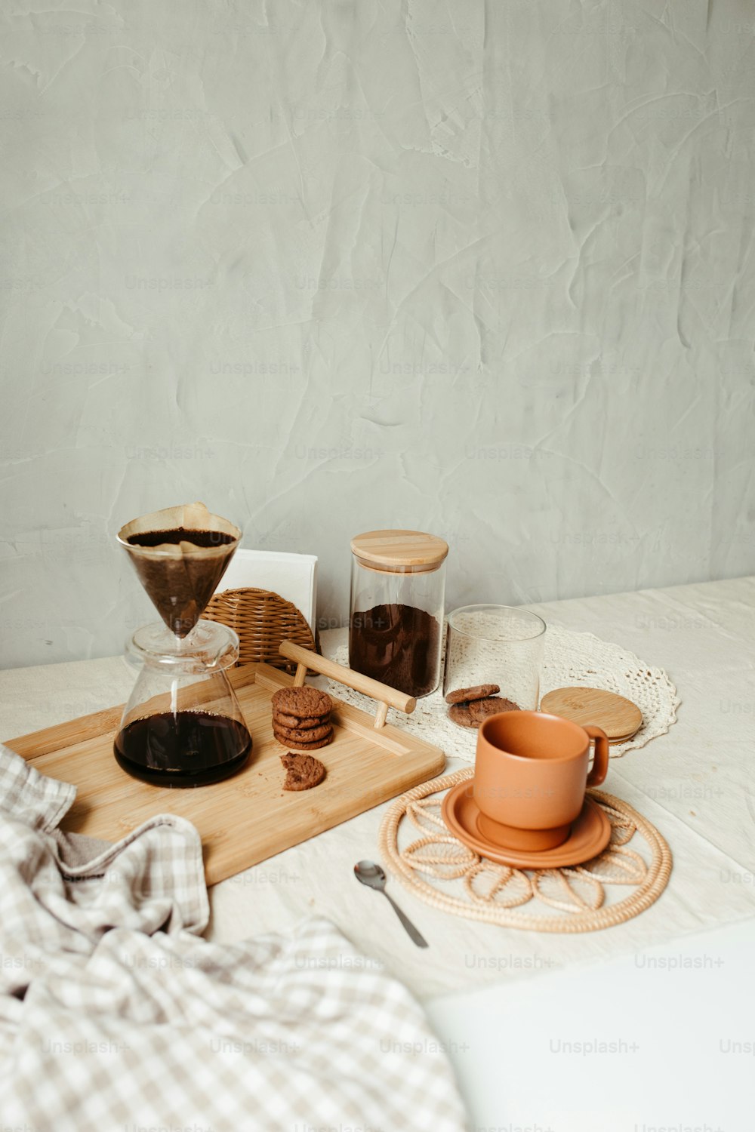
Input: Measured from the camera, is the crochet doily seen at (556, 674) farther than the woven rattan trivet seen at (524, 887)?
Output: yes
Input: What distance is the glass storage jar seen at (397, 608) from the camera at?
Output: about 1.47 metres
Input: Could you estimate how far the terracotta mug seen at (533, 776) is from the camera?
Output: about 1.12 metres
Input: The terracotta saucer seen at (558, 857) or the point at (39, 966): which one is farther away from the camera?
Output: the terracotta saucer seen at (558, 857)
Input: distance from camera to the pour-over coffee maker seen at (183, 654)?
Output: about 1.24 metres
